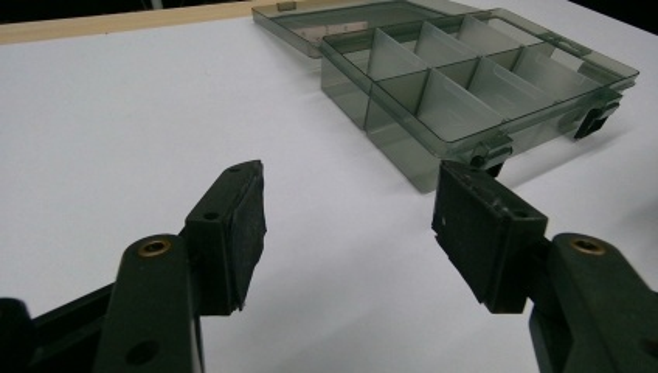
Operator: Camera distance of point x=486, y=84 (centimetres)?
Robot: 24.2
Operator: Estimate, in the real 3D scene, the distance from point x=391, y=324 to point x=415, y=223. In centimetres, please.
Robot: 6.0
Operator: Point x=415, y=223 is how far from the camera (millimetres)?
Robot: 186
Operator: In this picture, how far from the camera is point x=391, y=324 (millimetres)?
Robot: 147
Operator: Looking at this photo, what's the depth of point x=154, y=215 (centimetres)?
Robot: 17.5
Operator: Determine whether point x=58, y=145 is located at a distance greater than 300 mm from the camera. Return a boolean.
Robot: false
